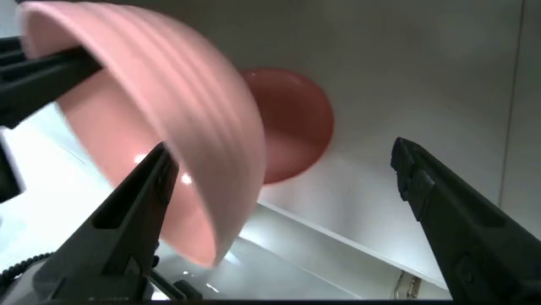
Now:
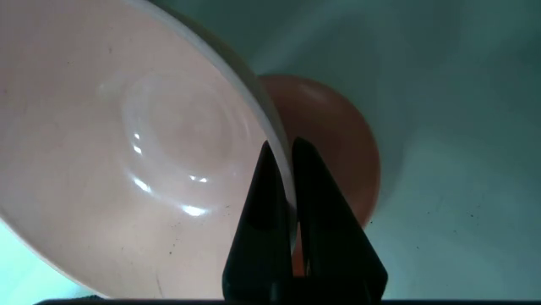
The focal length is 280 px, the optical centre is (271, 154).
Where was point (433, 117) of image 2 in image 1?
[367, 99]
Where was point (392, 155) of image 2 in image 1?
[343, 120]
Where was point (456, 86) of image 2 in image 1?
[382, 83]
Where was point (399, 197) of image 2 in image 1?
[345, 143]
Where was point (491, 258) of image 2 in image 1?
[390, 172]
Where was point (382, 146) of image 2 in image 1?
[337, 115]
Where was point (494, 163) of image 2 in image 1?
[397, 125]
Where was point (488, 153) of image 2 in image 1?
[395, 120]
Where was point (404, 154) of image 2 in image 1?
[349, 120]
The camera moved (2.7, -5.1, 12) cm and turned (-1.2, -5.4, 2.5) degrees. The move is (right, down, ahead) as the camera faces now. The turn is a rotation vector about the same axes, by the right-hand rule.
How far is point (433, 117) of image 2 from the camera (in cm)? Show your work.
Match in image 1: (367, 99)
Lens distortion: small
With the camera's turn undone = (367, 99) rotated by (1.2, 5.4, -2.5) degrees = (395, 86)
Shift in x = 395 − 433 = -38 px
Pixels from centre = 395 − 271 = 124 px
Depth = (focal length × move right − pixels from centre × move ahead) / shift = (280 × 2.7 − 124 × 12) / (-38) = (756 − 1488) / (-38) = -732 / (-38) = 19.3 cm
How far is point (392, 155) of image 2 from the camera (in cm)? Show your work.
Match in image 1: (343, 120)
Lens distortion: small
With the camera's turn undone = (343, 120) rotated by (1.2, 5.4, -2.5) degrees = (370, 109)
Shift in y = 109 − 155 = -46 px
Pixels from centre = 109 − 154 = -45 px
Depth = (focal length × move down − pixels from centre × move ahead) / shift = (280 × (-5.1) − (-45) × 12) / (-46) = (-1428 − (-540)) / (-46) = -888 / (-46) = 19.3 cm
